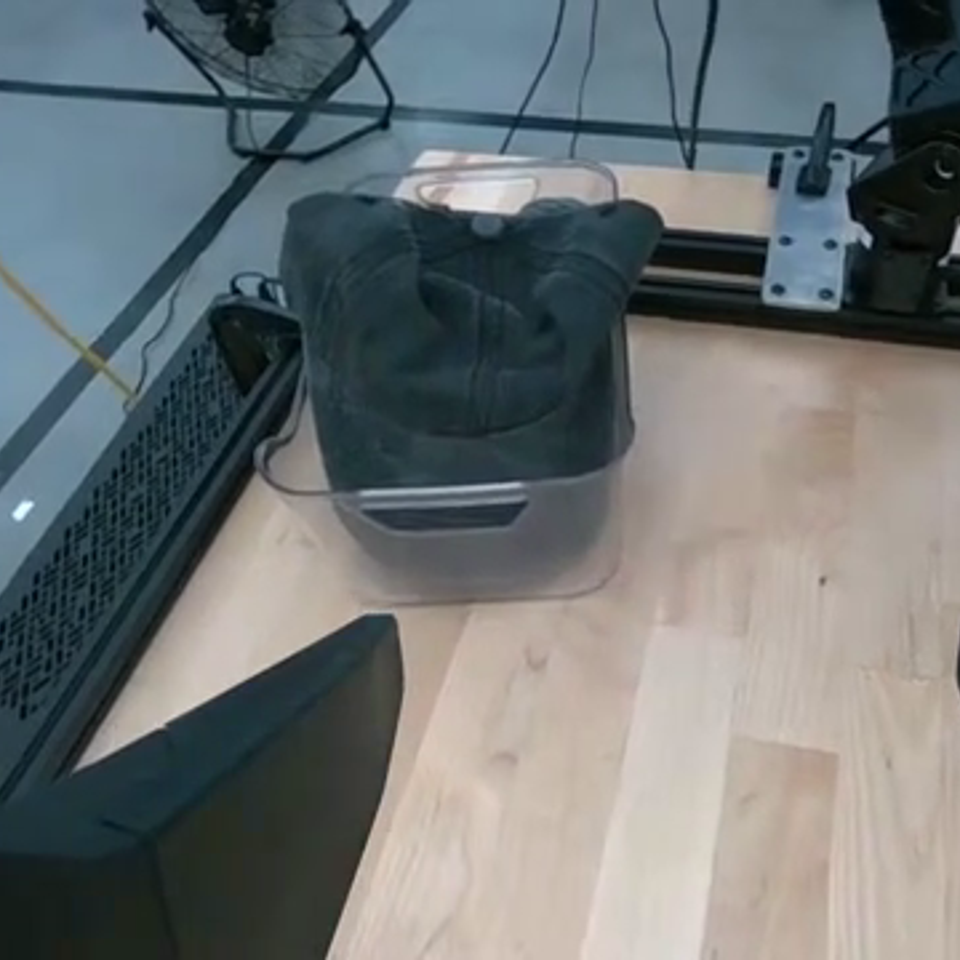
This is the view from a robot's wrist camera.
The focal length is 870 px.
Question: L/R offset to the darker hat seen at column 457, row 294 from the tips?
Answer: Left: 0.077 m.

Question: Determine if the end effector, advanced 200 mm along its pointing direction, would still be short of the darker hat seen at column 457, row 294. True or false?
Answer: True.

